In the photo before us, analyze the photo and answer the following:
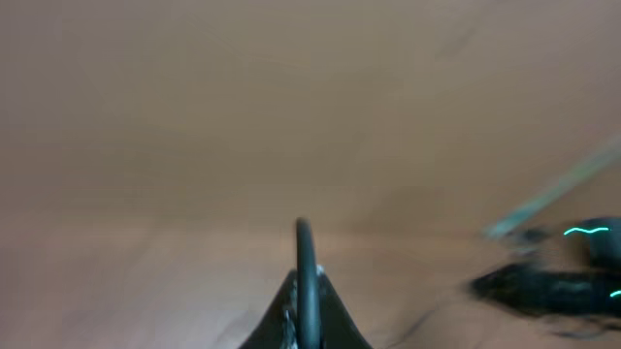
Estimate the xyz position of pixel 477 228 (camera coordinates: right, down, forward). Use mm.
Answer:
(557, 178, 1050)

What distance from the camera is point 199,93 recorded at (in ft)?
1.587

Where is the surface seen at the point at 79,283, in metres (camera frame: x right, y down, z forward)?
(-0.396, 0.185, 0.531)

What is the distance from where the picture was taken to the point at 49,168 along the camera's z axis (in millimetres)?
526

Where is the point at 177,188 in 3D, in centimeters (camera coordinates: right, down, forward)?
(-26.6, 2.6, 62.2)

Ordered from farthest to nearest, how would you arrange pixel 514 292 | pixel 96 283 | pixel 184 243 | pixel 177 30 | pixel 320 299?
pixel 184 243 → pixel 96 283 → pixel 514 292 → pixel 177 30 → pixel 320 299

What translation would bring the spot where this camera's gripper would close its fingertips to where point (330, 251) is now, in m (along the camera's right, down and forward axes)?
(0.048, 0.156, 0.690)

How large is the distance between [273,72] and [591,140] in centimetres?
83.4

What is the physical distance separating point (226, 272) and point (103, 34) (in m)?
0.462

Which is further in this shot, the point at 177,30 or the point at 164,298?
the point at 164,298

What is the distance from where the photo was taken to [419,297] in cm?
79.6

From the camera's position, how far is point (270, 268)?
0.691 metres

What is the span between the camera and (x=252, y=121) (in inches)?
21.37

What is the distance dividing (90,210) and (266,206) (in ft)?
1.146

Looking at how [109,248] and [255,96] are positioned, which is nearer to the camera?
[255,96]

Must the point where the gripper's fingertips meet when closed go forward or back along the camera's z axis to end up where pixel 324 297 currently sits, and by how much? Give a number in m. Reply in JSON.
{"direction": "back", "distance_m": 0.021}

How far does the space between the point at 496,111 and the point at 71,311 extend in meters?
0.856

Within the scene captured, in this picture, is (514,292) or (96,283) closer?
(514,292)

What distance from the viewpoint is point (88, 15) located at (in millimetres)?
377

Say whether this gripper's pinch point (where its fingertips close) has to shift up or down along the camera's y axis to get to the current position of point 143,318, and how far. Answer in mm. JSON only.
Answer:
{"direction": "down", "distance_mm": 211}

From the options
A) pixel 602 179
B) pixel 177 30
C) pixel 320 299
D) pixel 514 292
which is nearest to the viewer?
pixel 320 299

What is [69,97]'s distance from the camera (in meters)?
0.445

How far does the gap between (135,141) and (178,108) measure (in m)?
0.101

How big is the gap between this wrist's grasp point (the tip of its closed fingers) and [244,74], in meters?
0.433

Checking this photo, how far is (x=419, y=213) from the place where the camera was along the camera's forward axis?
2.940 ft

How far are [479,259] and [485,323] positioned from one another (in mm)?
223

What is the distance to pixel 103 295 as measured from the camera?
0.534 metres
